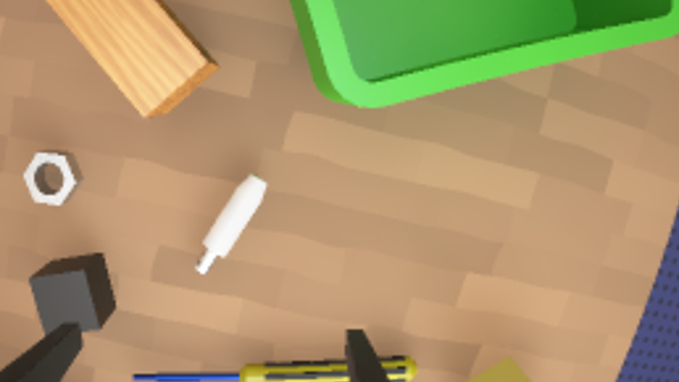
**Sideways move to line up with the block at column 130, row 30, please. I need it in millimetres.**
30 millimetres left

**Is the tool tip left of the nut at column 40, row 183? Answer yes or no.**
no

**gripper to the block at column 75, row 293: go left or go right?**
left

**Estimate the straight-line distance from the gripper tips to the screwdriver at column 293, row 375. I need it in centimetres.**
8.9 centimetres

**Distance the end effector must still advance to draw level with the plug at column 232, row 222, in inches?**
2.8 inches

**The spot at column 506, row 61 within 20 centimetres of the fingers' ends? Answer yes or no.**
yes

